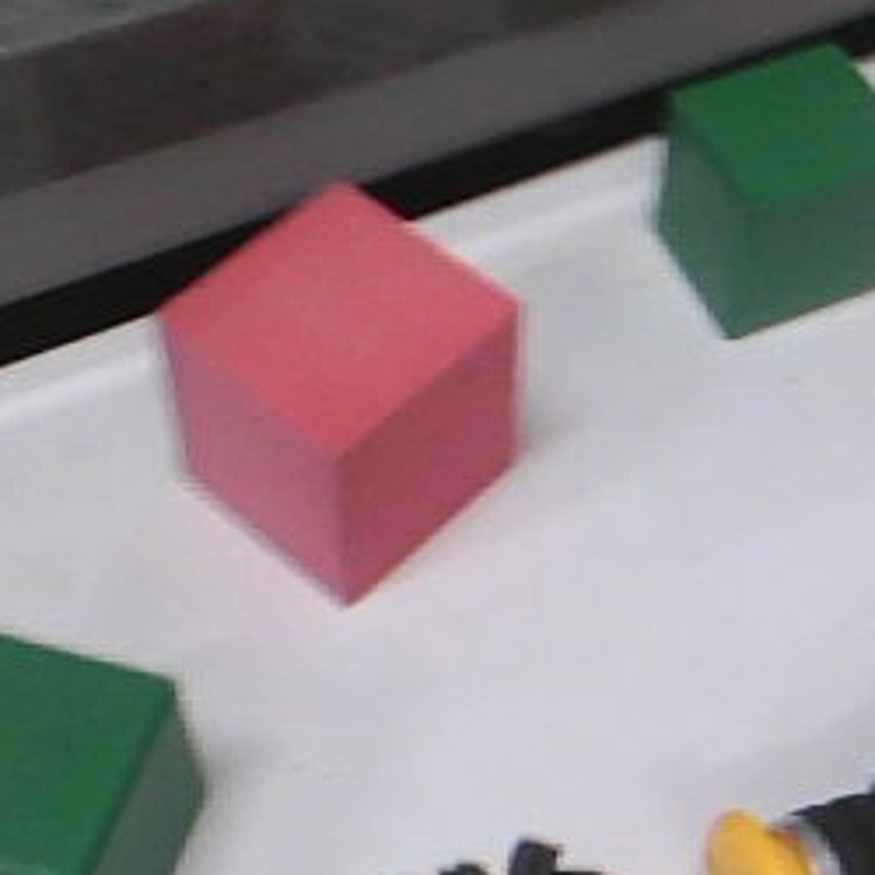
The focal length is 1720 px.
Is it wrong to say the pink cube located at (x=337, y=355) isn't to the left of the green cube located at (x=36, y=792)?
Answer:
no
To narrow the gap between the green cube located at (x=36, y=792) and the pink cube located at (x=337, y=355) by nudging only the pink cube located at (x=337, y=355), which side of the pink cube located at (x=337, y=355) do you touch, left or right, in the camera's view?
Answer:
right
